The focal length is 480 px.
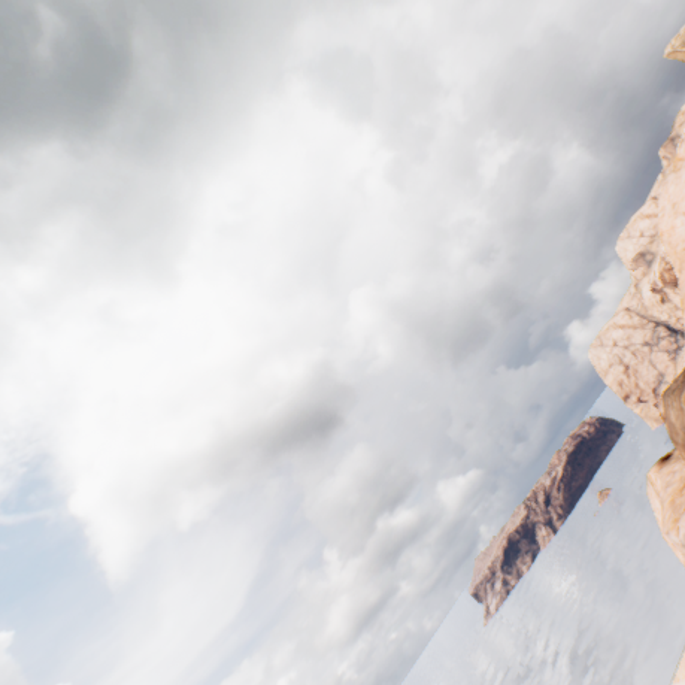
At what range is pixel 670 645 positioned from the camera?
6510cm

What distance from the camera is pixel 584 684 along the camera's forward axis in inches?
3260

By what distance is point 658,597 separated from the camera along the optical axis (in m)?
76.5

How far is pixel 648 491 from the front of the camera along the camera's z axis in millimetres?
34780

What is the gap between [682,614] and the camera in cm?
6696

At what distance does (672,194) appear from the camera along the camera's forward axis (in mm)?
23358

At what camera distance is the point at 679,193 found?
22728 mm

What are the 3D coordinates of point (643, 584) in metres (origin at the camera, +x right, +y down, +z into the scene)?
(50.53, 39.07, 84.86)

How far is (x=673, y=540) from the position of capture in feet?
81.6

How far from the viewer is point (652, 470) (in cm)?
3191

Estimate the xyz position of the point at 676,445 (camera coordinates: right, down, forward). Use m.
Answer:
(10.59, 3.03, 15.54)
